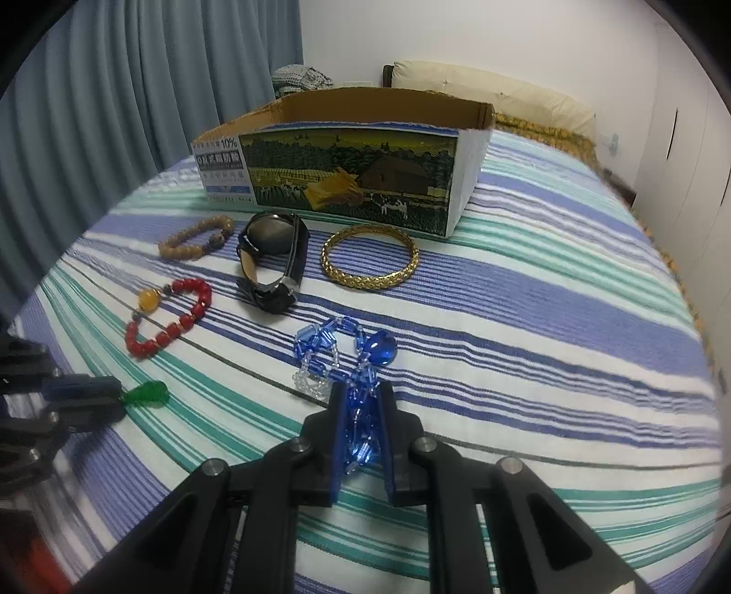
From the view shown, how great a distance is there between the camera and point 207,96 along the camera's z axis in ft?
3.574

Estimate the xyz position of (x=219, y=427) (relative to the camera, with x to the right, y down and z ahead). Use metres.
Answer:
(-0.068, 0.055, 0.117)

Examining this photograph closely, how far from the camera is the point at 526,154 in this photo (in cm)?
38.0

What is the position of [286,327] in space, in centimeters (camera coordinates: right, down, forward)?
(-4.2, 0.7, 15.6)

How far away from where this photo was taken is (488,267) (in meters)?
0.180

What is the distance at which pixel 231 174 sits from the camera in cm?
23.5

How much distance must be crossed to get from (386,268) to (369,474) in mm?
127

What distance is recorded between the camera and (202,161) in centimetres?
23.6

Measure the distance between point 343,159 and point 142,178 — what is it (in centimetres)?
145.7

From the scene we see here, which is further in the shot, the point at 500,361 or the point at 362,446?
the point at 500,361

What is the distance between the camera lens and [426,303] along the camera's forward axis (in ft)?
0.531

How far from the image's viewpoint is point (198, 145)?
221 millimetres

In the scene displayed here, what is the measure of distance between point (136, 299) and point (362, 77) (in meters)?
2.596

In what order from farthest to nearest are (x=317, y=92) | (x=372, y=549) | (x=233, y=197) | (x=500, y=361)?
1. (x=317, y=92)
2. (x=233, y=197)
3. (x=500, y=361)
4. (x=372, y=549)

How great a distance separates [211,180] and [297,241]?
0.181m

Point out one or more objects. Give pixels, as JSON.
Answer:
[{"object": "blue bead strand", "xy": [340, 352]}]

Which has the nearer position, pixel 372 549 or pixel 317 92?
pixel 372 549

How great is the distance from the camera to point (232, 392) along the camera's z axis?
0.424ft
